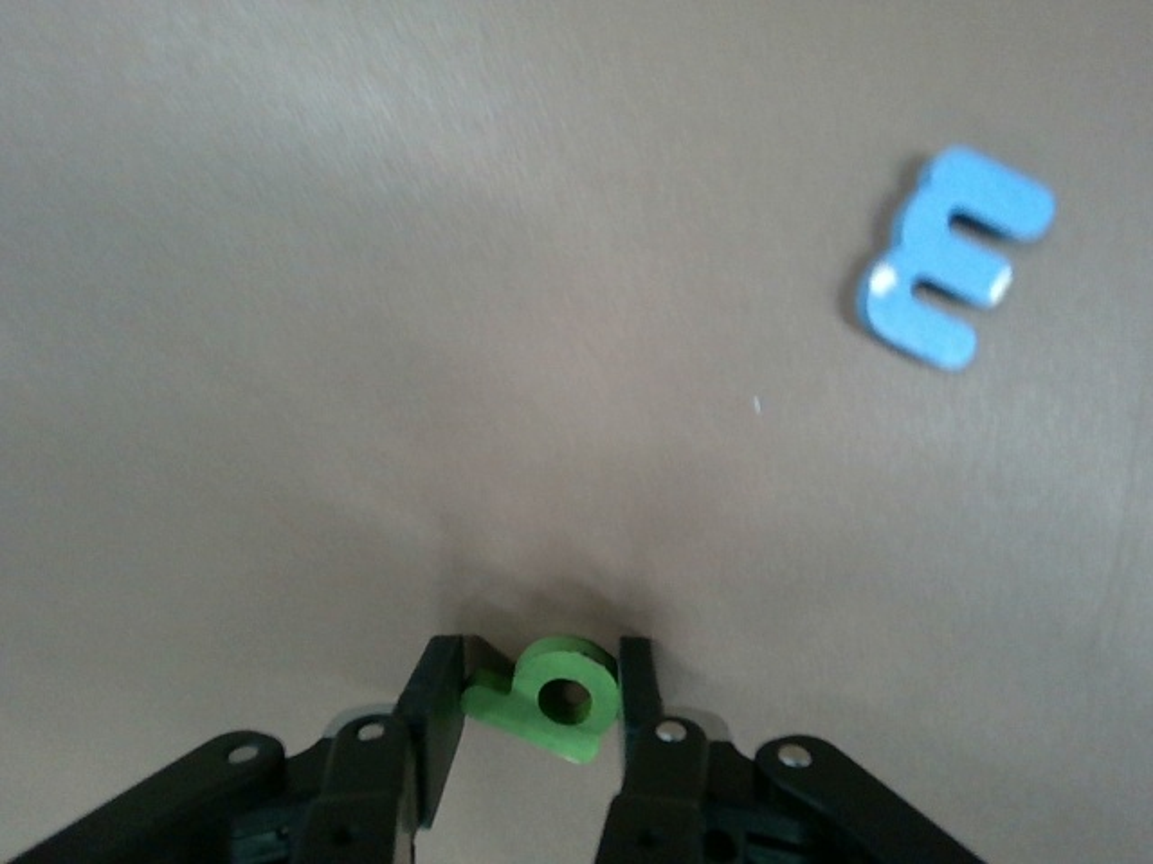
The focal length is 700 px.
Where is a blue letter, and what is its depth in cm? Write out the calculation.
Position in the image: (953, 256)
Endpoints: (898, 348), (1004, 166)
Apparent size = √((1004 − 898)² + (348 − 166)²) = 211 px
Actual size ≈ 3.8 cm
Distance from the camera = focal length × actual size ÷ apparent size = 700 × 3.8 ÷ 211 = 12.6 cm
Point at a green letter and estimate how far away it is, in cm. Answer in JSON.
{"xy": [546, 695], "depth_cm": 15.4}
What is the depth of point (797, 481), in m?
0.148
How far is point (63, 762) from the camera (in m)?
0.173
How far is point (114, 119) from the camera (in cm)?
14.7
